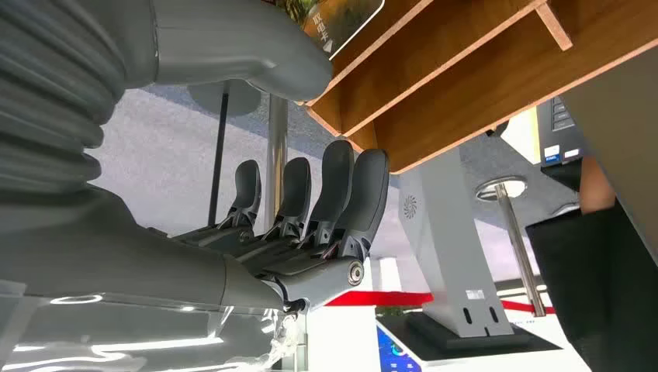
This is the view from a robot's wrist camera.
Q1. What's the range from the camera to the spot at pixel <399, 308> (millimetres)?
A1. 1177 millimetres.

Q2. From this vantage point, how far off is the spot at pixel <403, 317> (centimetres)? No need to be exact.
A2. 118 centimetres.

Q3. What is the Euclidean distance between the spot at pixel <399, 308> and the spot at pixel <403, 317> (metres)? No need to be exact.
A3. 0.04 metres.

